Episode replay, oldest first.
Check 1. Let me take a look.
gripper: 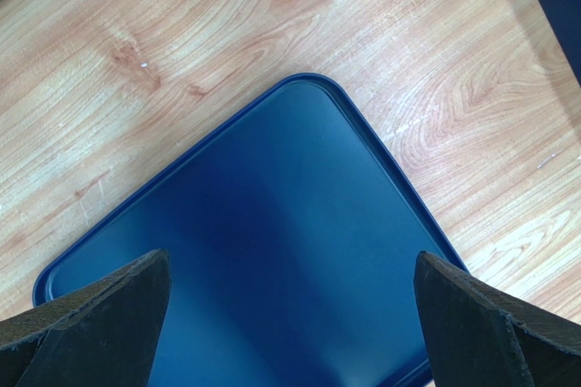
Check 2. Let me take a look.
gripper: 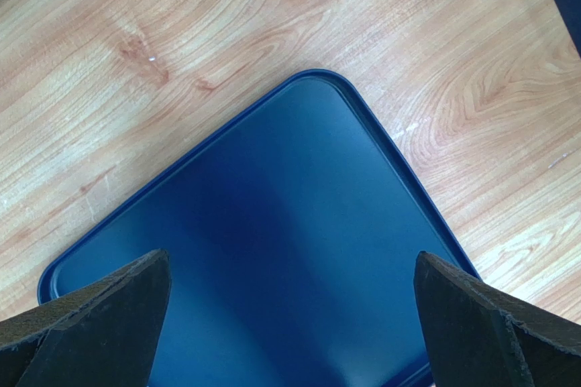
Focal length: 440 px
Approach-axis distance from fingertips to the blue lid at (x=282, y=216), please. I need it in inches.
2.4 in

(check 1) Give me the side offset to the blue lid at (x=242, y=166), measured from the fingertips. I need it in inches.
1.0 in left

